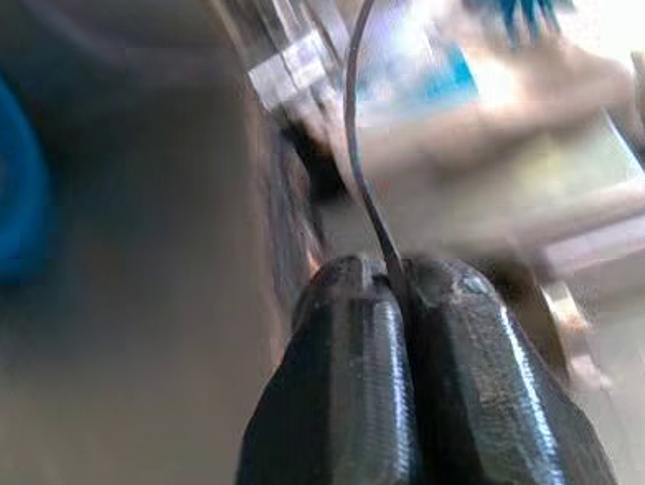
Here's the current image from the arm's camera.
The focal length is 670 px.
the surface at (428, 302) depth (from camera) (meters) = 0.074
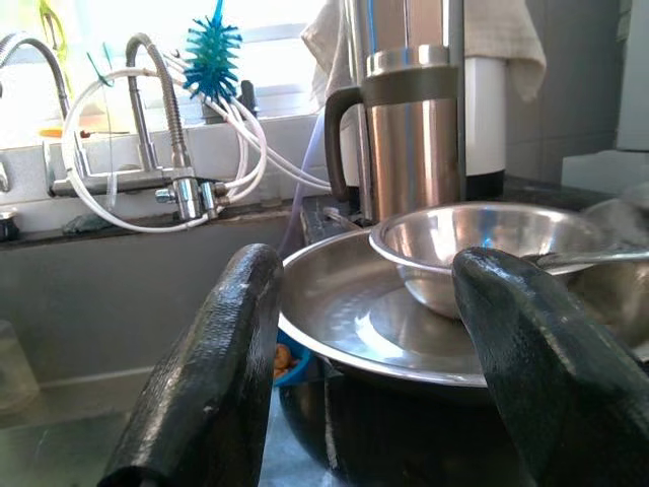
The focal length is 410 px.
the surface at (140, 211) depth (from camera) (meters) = 0.602
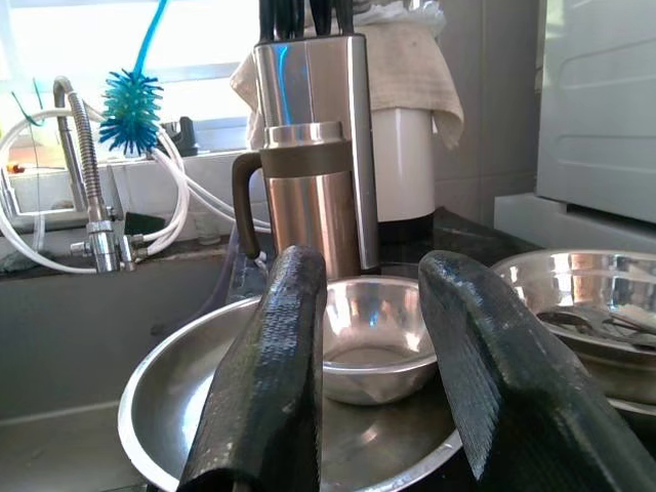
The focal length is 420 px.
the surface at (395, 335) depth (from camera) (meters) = 0.274
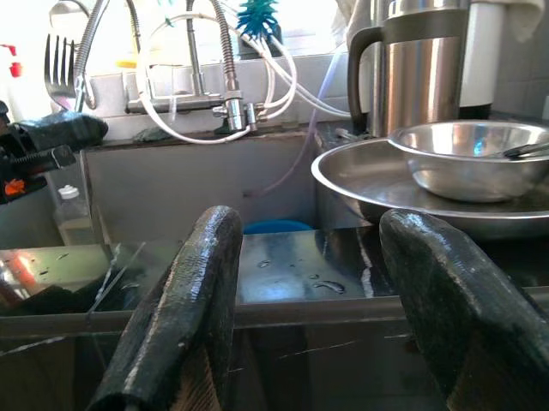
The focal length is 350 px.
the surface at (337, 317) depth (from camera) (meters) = 0.175
